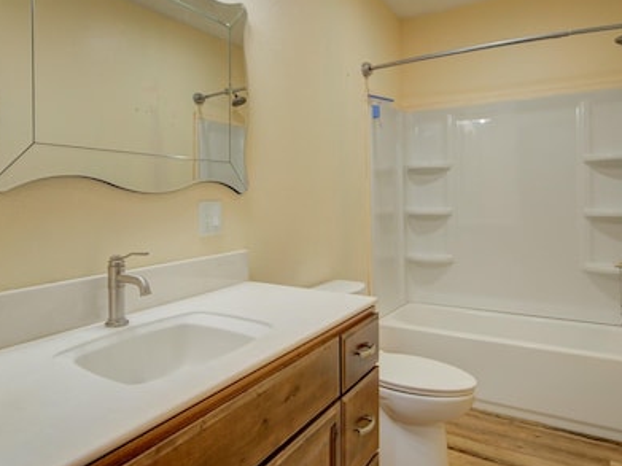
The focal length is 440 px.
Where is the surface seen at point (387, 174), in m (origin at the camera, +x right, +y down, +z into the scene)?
(0.51, -0.42, 3.11)

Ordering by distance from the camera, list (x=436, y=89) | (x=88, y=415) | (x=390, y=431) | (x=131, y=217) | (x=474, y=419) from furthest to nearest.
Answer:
(x=436, y=89), (x=474, y=419), (x=390, y=431), (x=131, y=217), (x=88, y=415)

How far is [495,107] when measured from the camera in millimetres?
3138

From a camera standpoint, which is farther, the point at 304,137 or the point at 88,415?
the point at 304,137

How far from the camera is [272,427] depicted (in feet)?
3.10

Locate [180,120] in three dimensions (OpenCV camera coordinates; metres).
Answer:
(-0.44, -0.38, 1.40)

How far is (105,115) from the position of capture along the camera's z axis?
1.15m

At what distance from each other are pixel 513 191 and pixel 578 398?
52.1 inches

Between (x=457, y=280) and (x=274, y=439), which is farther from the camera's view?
(x=457, y=280)

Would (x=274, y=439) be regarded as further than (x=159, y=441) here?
Yes

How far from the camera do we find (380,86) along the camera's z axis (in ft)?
9.76

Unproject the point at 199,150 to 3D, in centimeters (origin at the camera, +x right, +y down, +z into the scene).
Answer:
(-39, -29, 147)

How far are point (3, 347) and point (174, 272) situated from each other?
0.51 meters

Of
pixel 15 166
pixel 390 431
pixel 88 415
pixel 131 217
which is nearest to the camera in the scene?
pixel 88 415

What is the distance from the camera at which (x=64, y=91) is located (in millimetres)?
1044

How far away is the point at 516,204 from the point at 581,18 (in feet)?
4.07

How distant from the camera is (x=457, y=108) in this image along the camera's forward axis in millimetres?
3248

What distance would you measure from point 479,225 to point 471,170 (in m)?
0.39

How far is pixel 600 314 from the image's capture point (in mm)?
2970

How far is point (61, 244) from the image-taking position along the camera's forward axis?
1062 millimetres

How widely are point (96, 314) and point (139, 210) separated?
12.6 inches

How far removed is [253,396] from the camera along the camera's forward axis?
2.88 ft

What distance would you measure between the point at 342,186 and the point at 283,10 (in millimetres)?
981
